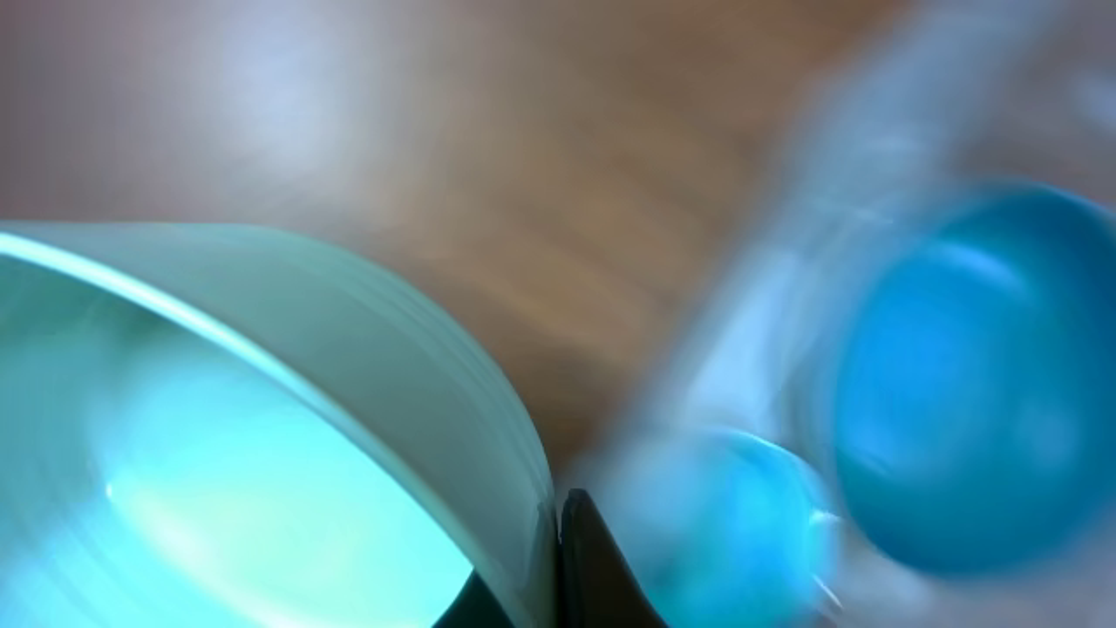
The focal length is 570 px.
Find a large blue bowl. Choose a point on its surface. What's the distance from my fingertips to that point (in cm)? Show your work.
Where the fingertips would meet: pixel (555, 515), depth: about 9.5 cm
Large blue bowl: pixel (973, 398), depth: about 32.0 cm
Ahead = object depth - fingertip depth = 32.0 - 9.5 = 22.5 cm
Right of the fingertips: about 23.7 cm
Down from the fingertips: about 1.4 cm
Distance = sqrt(ahead^2 + right^2 + down^2) = sqrt(22.5^2 + 23.7^2 + 1.4^2) = 32.7 cm
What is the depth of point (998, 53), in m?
0.319
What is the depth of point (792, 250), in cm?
32.9
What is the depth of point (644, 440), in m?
0.328
